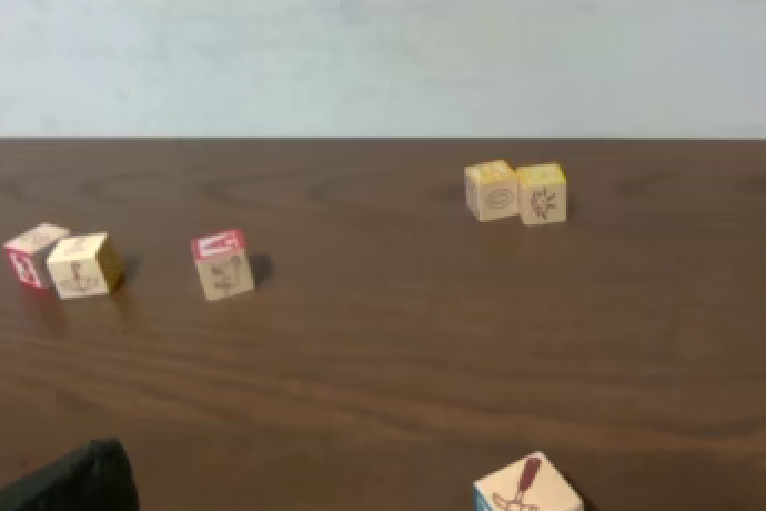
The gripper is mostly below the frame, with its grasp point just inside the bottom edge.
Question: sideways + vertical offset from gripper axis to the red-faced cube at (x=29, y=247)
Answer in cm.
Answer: 27.7cm to the left / 11.9cm down

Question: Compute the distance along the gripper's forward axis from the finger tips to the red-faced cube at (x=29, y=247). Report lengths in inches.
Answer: approximately 12.8in

